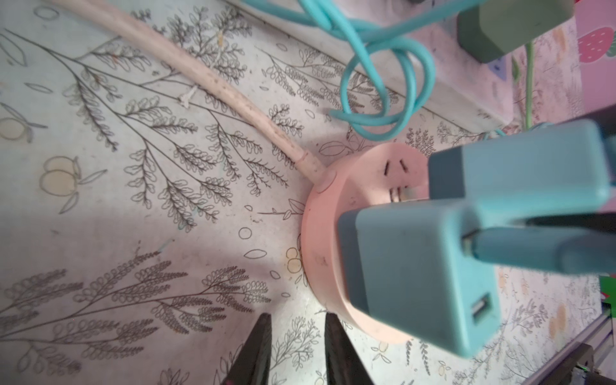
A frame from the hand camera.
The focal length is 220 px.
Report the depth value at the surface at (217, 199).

10.1 centimeters

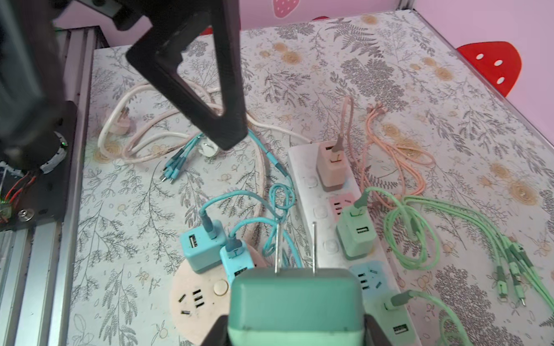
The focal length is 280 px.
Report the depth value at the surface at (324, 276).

8.4 centimeters

